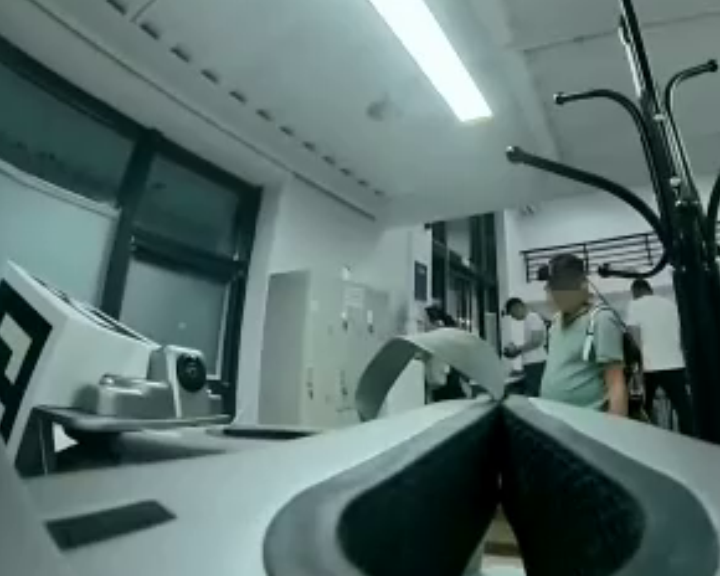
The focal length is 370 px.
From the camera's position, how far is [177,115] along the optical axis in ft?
7.650

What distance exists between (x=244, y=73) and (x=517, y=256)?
11.094 ft

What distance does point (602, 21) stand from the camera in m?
1.285

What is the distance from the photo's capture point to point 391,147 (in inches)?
114.72

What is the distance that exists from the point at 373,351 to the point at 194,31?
8.149 feet

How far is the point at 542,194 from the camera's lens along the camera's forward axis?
2.926 meters

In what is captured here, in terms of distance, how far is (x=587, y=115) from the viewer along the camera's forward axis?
6.662 feet

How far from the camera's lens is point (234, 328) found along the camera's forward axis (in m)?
2.965

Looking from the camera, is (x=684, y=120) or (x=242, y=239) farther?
(x=242, y=239)

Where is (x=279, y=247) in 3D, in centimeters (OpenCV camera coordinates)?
(-61.8, -29.9, 297.6)

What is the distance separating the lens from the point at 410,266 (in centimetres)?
428.1

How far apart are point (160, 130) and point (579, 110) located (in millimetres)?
2932

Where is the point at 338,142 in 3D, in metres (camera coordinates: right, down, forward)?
(-0.211, -1.140, 2.934)

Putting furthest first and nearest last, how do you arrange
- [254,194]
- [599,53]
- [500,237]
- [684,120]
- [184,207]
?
1. [500,237]
2. [254,194]
3. [184,207]
4. [684,120]
5. [599,53]

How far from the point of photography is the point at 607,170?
2533 mm

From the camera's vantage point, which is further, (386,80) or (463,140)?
(463,140)

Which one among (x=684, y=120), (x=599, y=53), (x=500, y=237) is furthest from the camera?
(x=500, y=237)

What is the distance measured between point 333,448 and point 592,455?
5.8 centimetres

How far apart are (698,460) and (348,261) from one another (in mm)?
3533

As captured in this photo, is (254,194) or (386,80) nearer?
(386,80)

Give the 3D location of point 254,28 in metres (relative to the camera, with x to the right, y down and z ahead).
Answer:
(-0.674, -1.361, 1.837)

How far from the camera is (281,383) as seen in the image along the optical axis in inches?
101.64

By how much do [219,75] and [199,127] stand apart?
0.368m
